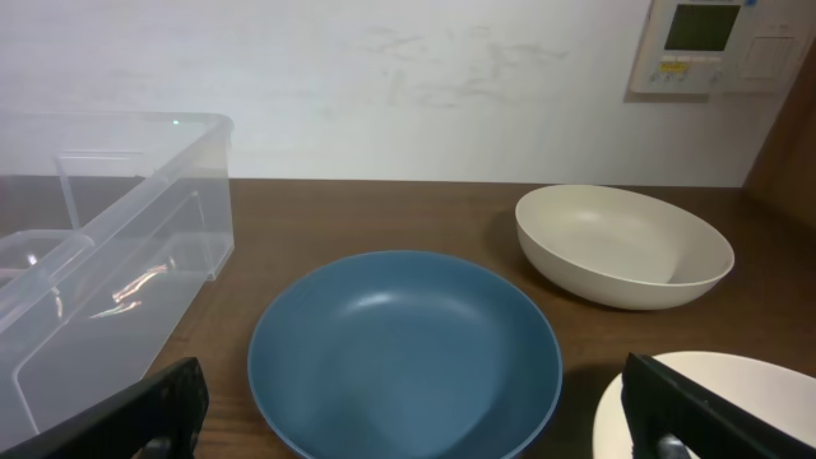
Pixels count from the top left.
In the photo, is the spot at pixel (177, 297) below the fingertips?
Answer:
No.
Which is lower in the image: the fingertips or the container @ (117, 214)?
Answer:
The fingertips are lower in the image.
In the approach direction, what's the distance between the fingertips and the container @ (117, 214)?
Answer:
The container @ (117, 214): 14.5 cm.
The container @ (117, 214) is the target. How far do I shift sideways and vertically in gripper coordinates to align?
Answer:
The gripper should go 16.6 cm left and 2.0 cm down.
